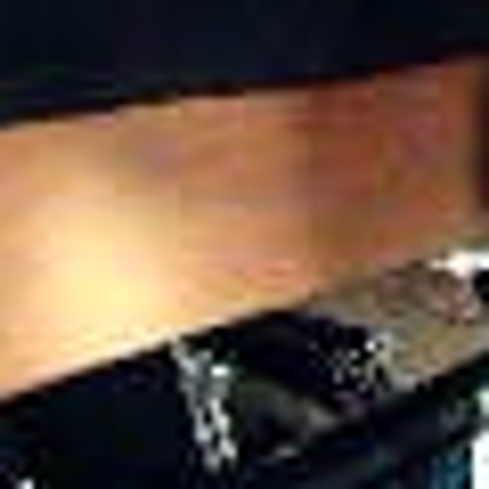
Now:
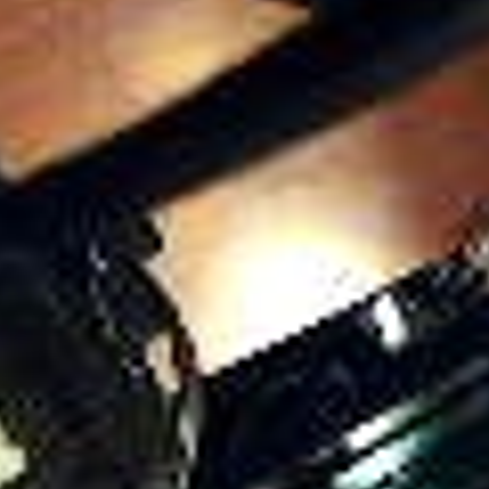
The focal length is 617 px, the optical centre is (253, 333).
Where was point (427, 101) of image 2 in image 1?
[330, 119]
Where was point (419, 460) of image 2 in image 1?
out of view
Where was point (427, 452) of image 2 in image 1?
out of view
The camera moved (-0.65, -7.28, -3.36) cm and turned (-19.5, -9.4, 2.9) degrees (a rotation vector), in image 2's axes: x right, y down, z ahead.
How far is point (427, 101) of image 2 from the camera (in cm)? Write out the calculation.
Same point in image 1: (330, 119)
Lens distortion: too large to triangulate
Depth by eye ≈ 22.1 cm
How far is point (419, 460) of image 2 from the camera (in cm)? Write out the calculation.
Same point in image 1: out of view, so can't triangulate
Depth by eye ≈ 39.9 cm
